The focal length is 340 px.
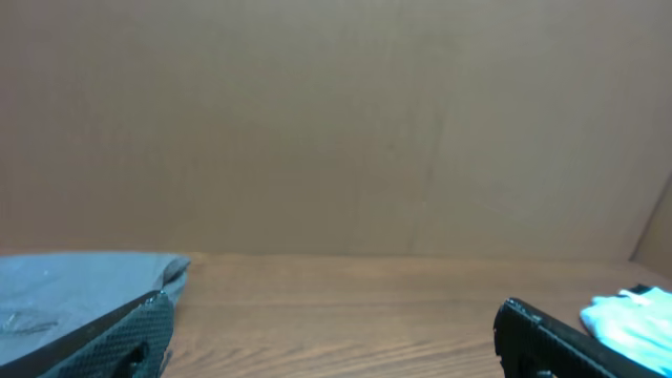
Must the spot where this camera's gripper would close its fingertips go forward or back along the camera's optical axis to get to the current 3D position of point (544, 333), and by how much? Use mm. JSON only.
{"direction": "back", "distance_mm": 21}

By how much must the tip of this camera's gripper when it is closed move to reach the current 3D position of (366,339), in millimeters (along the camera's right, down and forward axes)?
(44, 183, 397)

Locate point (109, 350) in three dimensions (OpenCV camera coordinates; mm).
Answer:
(-47, 33, 70)

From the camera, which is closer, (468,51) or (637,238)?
(468,51)

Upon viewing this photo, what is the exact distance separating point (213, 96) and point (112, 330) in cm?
53.5

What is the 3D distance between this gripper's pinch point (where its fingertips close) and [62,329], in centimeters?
36.0

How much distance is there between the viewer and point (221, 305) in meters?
0.515

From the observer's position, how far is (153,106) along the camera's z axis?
53.7cm

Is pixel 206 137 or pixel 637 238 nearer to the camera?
pixel 206 137

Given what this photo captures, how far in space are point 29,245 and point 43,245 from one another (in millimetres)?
20

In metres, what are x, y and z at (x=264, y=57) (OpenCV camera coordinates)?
(-0.118, -0.213, 0.545)

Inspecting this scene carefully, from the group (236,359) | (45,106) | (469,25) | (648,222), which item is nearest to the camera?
(236,359)

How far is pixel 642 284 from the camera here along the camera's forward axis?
0.809 meters

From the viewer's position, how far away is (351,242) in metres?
0.714

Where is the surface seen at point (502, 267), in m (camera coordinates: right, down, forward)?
(0.379, 0.177, 0.780)

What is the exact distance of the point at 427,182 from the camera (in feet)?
2.300

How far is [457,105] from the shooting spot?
65.2 cm

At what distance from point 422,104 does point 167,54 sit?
1.431ft

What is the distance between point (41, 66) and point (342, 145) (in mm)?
469

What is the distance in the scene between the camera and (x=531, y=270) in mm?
785

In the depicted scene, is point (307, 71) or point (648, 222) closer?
point (307, 71)

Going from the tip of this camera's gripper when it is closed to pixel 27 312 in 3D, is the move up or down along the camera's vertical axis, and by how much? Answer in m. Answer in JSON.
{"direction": "down", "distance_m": 0.093}

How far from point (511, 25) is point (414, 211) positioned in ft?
1.288

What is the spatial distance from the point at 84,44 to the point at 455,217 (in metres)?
0.729

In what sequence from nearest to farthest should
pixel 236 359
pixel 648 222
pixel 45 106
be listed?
pixel 236 359 < pixel 45 106 < pixel 648 222

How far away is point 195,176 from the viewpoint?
594 millimetres

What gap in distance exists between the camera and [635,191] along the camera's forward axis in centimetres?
84.4
